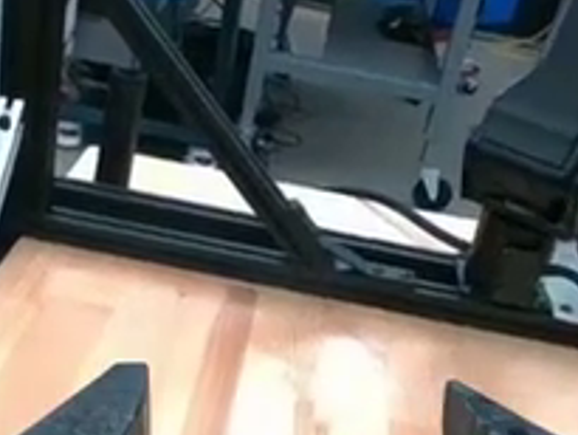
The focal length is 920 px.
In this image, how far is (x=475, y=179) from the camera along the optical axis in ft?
2.15

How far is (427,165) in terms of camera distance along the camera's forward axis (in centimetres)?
308.0

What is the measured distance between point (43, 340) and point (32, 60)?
187mm

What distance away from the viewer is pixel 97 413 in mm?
88

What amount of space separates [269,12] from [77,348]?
2.24 metres

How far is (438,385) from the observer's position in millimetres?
588

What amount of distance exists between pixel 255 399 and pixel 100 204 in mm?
227

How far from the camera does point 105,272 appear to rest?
0.63 metres

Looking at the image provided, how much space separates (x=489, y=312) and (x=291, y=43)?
2.46 m

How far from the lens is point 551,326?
0.66m

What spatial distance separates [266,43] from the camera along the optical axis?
2744mm

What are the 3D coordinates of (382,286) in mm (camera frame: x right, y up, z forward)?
(64, -49, 655)

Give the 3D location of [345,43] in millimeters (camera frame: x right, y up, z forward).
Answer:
(177, 574, 3092)

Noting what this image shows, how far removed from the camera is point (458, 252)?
71.2 centimetres

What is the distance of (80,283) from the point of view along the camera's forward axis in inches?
24.22

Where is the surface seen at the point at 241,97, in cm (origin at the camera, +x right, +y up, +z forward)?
(-16.2, 38.4, 296.1)

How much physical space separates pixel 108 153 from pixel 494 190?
304mm
